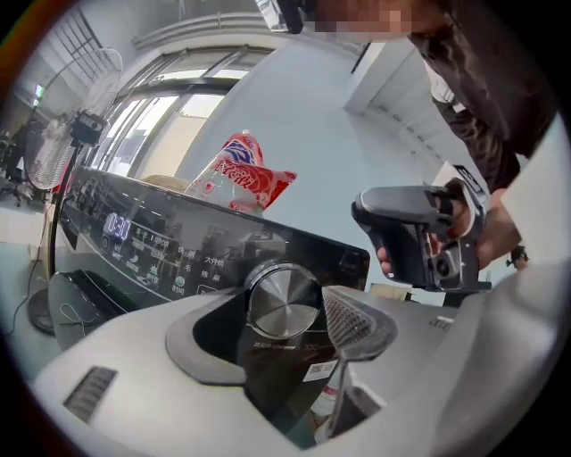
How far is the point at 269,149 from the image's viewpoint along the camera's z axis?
3.074ft

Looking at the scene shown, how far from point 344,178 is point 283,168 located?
504mm

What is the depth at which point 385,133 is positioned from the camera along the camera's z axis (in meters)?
1.181

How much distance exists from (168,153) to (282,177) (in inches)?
66.50

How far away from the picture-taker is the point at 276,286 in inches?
4.01

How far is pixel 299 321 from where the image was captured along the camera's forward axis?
0.335 feet

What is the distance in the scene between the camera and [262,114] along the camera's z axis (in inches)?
37.91

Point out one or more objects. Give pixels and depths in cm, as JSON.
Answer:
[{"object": "round brushed-metal dial", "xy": [282, 302], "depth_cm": 10.1}]

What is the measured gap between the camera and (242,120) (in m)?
0.933

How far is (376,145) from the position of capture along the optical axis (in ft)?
3.670

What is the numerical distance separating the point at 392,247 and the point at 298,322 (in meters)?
0.132

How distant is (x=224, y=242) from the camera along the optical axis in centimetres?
11.1

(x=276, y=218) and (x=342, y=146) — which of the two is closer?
(x=276, y=218)

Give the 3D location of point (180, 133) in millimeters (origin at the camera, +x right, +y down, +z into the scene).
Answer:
(-1213, -1072, 1164)

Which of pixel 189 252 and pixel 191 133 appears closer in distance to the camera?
pixel 189 252

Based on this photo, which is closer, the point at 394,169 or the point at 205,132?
the point at 205,132

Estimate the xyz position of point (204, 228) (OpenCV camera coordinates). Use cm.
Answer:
(-7.0, 0.3, 10.9)

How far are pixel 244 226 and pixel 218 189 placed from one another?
0.122 metres
